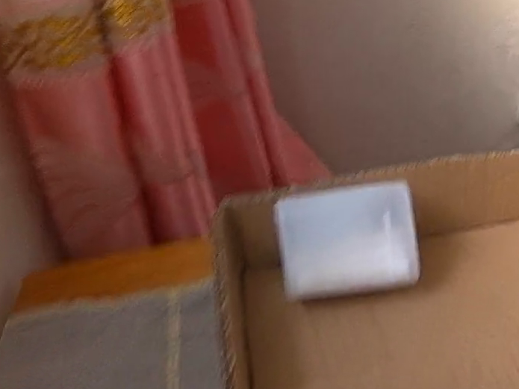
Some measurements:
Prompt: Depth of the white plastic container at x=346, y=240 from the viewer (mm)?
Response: 328 mm

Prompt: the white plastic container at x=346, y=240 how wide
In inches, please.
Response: 3.3 in

